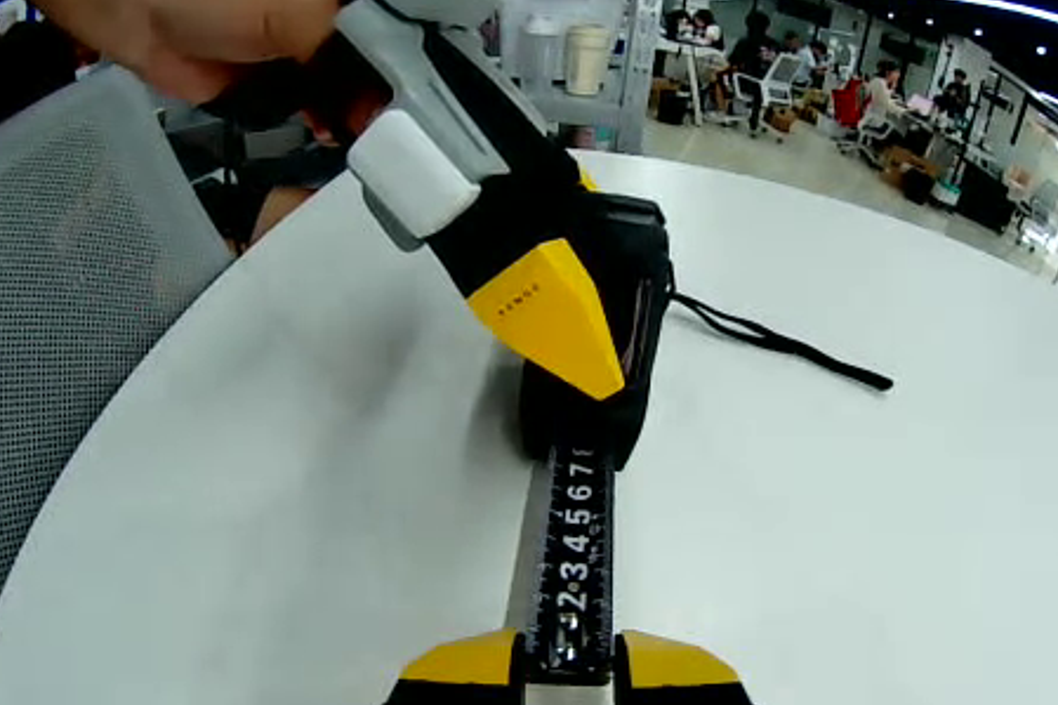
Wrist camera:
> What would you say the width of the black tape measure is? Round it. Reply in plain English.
That'd be about 2 cm.
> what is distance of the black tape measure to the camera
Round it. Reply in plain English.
Looks like 12 cm.
